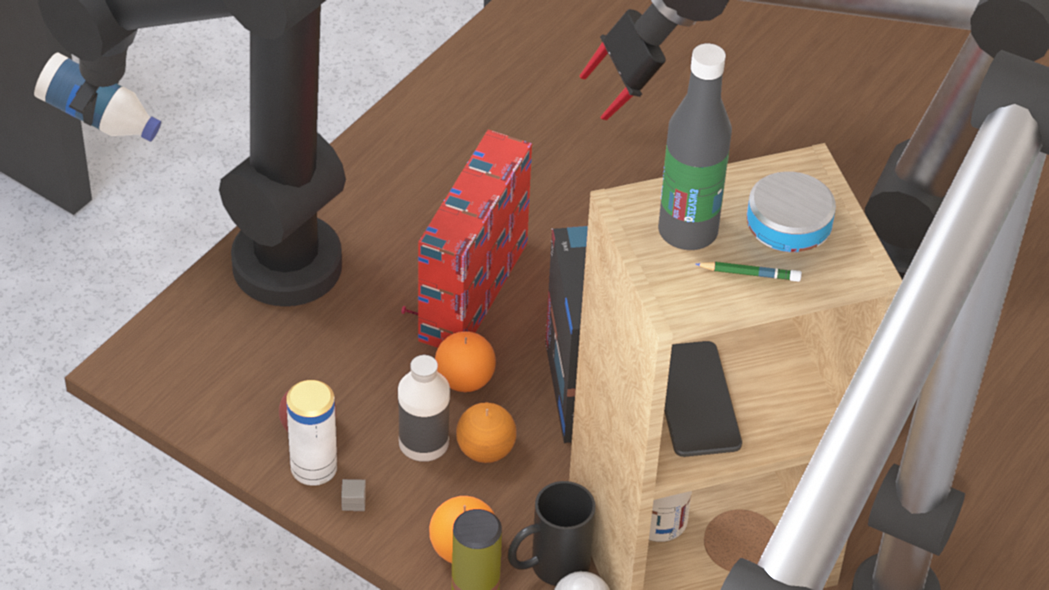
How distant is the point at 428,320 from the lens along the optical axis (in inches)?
115.59

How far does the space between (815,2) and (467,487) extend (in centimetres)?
70.1

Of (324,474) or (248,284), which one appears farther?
(248,284)

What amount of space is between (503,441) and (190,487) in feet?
3.689

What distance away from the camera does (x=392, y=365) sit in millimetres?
2945

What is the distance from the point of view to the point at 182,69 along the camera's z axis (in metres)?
4.447

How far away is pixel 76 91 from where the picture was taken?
3.072 m

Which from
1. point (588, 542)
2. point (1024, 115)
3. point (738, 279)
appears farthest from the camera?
point (588, 542)

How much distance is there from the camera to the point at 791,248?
2389 mm

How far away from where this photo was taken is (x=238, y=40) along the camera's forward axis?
4.504 metres

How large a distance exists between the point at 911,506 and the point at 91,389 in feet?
3.239

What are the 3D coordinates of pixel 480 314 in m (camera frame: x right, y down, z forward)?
(-0.053, 0.023, 2.979)

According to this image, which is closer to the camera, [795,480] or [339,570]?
[795,480]

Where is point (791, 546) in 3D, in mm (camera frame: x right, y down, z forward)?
(219, 207, 2006)

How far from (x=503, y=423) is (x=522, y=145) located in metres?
0.356

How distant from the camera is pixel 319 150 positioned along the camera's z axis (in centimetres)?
291.5

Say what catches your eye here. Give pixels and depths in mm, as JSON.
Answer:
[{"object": "coaster", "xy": [737, 537], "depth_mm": 2768}, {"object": "block", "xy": [353, 495], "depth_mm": 2780}]

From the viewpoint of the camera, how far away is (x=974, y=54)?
2.787m
